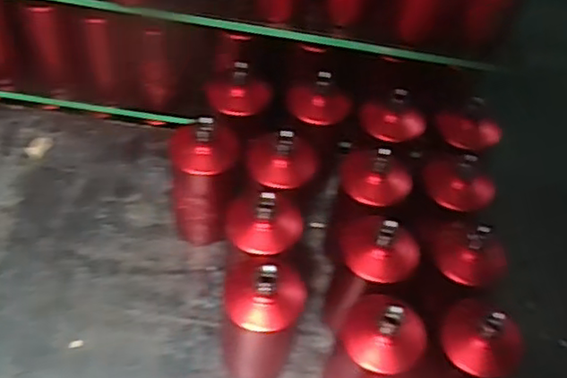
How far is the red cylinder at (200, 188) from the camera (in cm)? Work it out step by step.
Edge pixels: (204, 117), (204, 245)
Physical size: about 16.7 cm
Size in pixels = 245 - 117 = 128 px
Focal length: about 640 px
Depth = focal length * physical size / size in pixels = 640 * 16.7 / 128 = 83.5 cm
